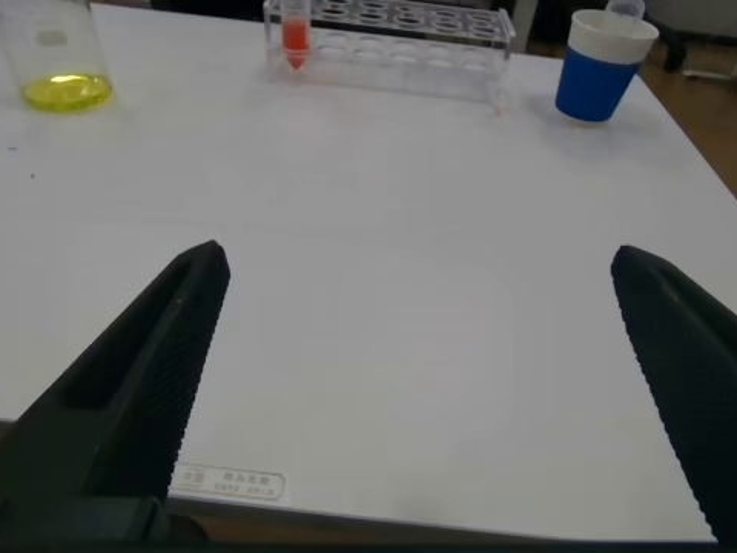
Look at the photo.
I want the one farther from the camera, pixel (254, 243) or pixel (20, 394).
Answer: Pixel (254, 243) is the more distant one.
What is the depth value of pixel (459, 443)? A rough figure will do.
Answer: 237 mm from the camera.
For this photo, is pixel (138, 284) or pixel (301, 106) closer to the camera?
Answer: That would be pixel (138, 284).
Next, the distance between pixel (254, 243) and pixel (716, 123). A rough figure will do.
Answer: Approximately 2599 mm.
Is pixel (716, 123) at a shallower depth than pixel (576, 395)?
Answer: No
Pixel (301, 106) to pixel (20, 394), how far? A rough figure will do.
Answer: Somewhere around 336 mm.
